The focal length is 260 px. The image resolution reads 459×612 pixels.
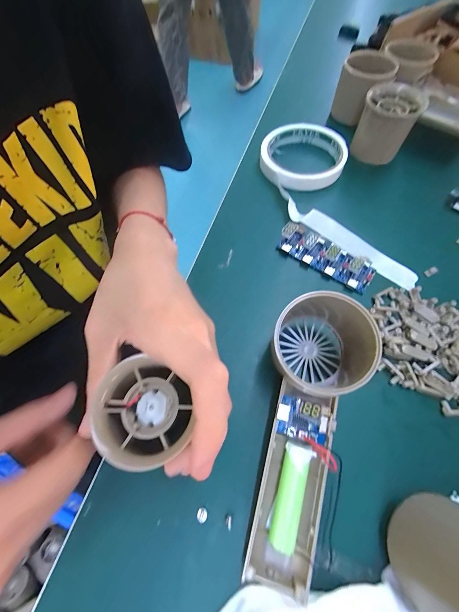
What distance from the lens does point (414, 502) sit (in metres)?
0.147

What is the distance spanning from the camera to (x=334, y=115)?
0.320 m

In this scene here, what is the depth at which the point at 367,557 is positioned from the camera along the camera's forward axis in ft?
0.480

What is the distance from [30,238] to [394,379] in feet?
1.009

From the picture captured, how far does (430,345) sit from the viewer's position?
189 millimetres

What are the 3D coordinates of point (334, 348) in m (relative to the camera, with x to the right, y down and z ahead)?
(0.078, 0.032, 0.192)

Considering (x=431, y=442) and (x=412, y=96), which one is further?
(x=412, y=96)

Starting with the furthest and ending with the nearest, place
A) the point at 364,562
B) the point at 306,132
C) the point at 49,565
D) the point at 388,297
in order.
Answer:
1. the point at 49,565
2. the point at 306,132
3. the point at 388,297
4. the point at 364,562

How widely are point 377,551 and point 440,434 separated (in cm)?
8.3

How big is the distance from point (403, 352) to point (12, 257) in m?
0.314

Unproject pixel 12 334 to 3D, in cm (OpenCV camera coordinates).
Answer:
(-19.6, 2.6, 23.2)

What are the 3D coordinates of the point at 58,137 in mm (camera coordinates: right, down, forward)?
(-121, -119, 181)

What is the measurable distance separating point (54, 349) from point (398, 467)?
316 mm

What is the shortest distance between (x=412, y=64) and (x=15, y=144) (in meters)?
0.395

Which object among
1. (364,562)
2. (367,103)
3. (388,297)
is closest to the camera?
(364,562)

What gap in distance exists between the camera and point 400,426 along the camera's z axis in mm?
174

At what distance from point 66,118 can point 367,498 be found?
1.030ft

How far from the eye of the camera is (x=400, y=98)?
25.9 cm

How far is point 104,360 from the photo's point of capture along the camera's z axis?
6.11 inches

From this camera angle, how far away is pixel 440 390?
17.8cm

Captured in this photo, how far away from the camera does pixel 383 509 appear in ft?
0.509

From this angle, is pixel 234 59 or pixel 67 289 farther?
pixel 234 59

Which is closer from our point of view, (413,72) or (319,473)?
(319,473)
